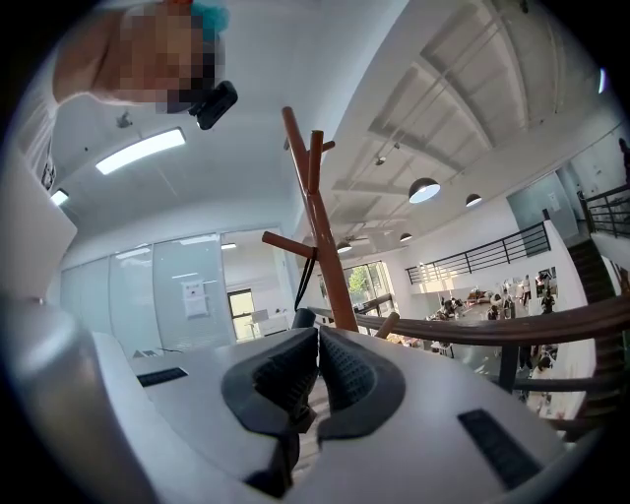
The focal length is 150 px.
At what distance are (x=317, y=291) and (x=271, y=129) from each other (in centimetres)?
434.0

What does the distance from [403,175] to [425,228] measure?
2536 millimetres

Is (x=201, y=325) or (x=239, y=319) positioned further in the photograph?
(x=239, y=319)

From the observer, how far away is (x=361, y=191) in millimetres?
3405

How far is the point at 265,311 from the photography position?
3.59 meters

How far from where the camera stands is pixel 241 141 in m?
1.79

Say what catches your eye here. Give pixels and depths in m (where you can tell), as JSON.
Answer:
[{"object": "strap", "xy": [305, 273]}, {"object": "peg", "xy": [286, 244], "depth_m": 0.212}]

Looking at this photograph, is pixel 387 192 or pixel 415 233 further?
pixel 415 233

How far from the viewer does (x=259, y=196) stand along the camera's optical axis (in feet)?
7.46

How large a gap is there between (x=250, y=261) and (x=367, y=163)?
353.1 cm

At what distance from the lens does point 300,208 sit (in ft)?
5.83

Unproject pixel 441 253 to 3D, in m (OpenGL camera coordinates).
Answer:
(4.569, -0.019, -4.527)

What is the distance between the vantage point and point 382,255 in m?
6.00

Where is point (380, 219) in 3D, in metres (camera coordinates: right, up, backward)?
(2.125, 1.134, -4.682)

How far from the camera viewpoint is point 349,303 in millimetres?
202

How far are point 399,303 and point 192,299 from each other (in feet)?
21.97

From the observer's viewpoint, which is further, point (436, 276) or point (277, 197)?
point (436, 276)

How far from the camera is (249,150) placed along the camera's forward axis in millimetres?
1969
